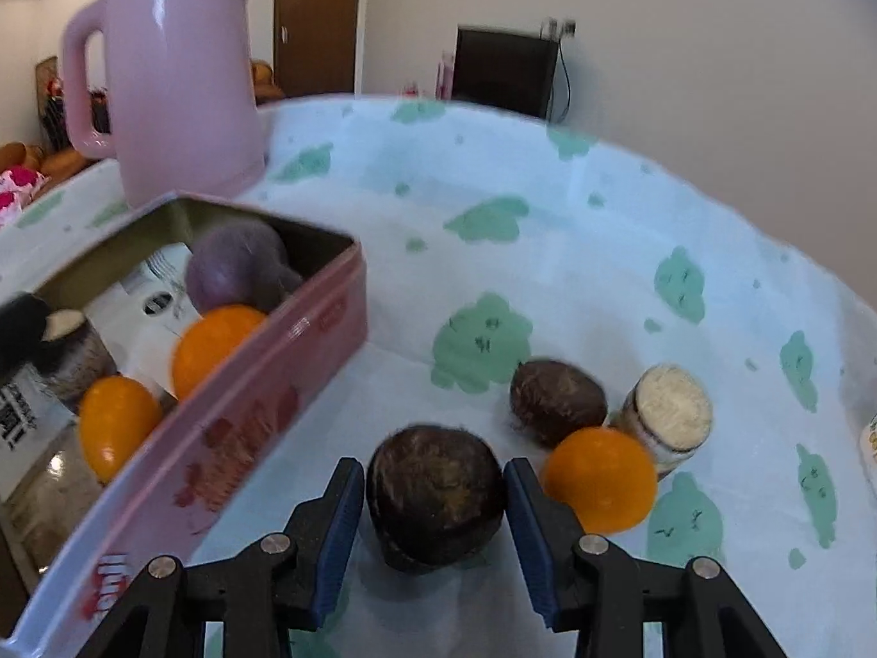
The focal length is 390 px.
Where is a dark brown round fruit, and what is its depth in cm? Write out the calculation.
Pixel: (434, 485)
Edges: (370, 515), (500, 472)
Apparent span = √((500 - 370)² + (515 - 472)²) = 137 px
Real span ≈ 3.8 cm
Distance = focal length × real span / apparent span = 390 × 3.8 / 137 = 10.8 cm
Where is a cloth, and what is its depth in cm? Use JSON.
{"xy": [474, 210], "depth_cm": 26.8}
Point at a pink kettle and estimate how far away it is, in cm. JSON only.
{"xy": [186, 126], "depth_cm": 21.2}
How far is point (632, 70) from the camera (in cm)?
98.5
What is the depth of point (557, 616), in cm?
6.1
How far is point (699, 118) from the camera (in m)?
0.86
